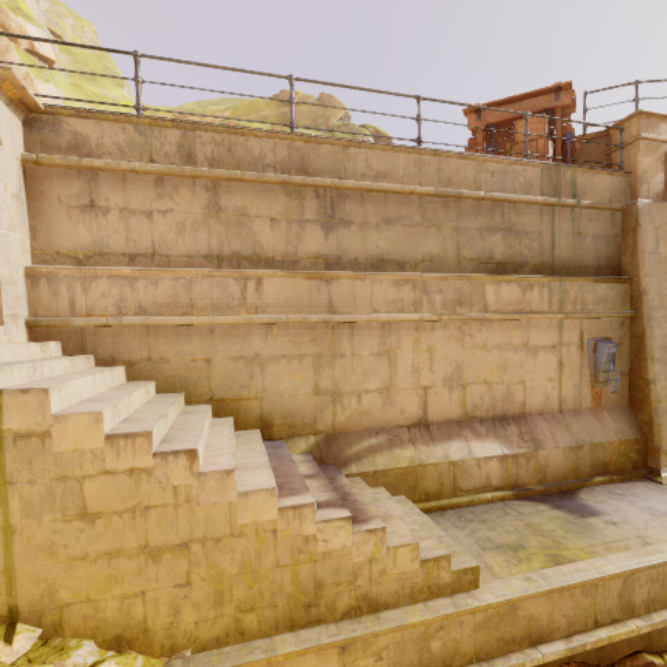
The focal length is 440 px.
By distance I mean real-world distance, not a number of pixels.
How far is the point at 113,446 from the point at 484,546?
458 centimetres

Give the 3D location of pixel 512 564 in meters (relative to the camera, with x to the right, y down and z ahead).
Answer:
(2.18, 2.81, 5.02)

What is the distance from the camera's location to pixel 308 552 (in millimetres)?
4123

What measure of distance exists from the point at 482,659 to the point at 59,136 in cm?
817

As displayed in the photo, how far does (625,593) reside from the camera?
15.6 feet

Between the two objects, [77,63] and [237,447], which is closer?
[237,447]

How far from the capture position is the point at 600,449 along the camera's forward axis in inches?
297

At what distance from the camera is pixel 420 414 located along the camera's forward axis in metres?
7.22

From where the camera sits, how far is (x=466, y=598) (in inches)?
172

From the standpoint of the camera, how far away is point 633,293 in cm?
813

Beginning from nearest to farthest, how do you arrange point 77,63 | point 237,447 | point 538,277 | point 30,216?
point 237,447
point 30,216
point 538,277
point 77,63

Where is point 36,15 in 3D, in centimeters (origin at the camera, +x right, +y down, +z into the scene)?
(-1390, -1496, 2312)

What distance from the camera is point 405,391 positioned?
716cm

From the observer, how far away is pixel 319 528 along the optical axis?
13.6 ft

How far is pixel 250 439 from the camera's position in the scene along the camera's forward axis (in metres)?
6.00

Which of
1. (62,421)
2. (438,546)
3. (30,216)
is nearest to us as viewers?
(62,421)

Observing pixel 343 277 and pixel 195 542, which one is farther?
pixel 343 277

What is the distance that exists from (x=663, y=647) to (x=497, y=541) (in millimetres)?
2268

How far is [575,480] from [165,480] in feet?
22.5

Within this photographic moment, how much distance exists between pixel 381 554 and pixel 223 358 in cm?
358

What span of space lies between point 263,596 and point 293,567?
362 millimetres

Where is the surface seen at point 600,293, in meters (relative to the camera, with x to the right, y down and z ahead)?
(5.12, -0.76, 8.05)

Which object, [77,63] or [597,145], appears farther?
[77,63]
